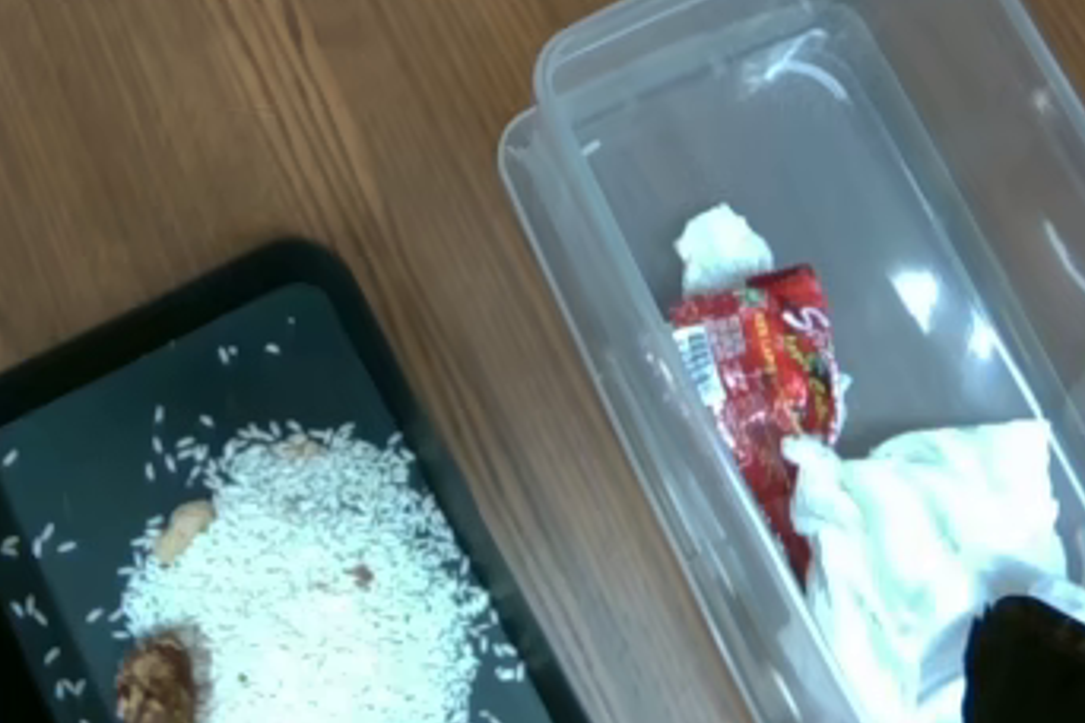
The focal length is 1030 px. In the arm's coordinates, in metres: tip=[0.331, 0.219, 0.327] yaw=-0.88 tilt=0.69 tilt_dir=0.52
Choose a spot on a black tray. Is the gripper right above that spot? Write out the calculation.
Black tray: at (58, 413)
Going straight down, the gripper lands at: (361, 536)
Gap right in the picture: about -0.121 m
Gap up in the picture: about 0.045 m
Picture right, in the arm's axes = (cos(yaw), sin(yaw)) = (cos(-0.88), sin(-0.88)) = (0.637, -0.771)
Picture up, in the arm's axes = (-sin(yaw), cos(yaw)) = (0.771, 0.637)
Move = gap right * picture right + gap up * picture up = -0.121 * (0.637, -0.771) + 0.045 * (0.771, 0.637) = (-0.042, 0.122) m
Goal = tip + move = (0.331, 0.219) + (-0.042, 0.122) = (0.289, 0.341) m
Distance to move = sqrt((-0.042)^2 + 0.122^2) = 0.129 m
Lined up (within 0.02 m)? 0.129 >= 0.02, so no
